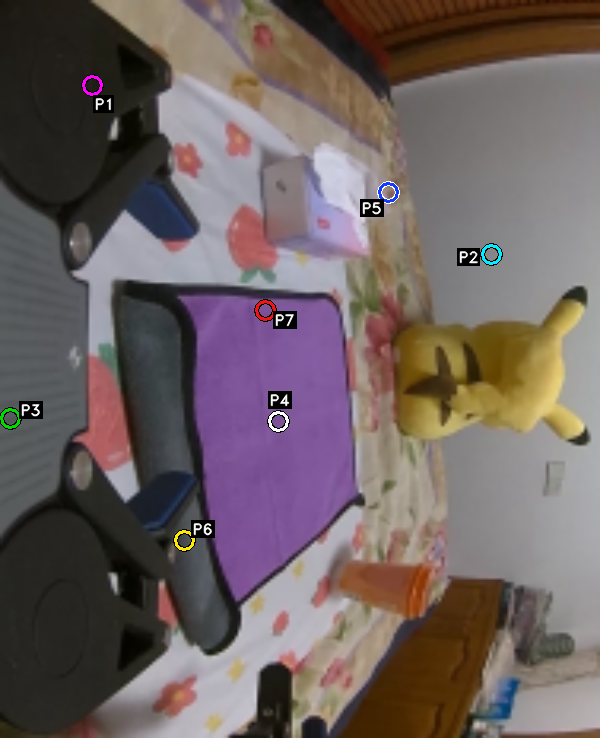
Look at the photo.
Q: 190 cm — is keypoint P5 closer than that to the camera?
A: Yes
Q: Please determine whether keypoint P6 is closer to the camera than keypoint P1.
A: No
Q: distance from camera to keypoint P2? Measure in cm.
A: Maybe 146.7 cm.
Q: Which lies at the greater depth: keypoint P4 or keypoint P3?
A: The farther one is keypoint P4.
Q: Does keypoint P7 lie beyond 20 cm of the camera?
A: Yes
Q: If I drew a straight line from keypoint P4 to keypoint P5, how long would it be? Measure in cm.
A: My estimate is 64.1 cm.
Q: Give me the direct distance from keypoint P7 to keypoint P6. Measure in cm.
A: Roughly 22.1 cm in a straight line.
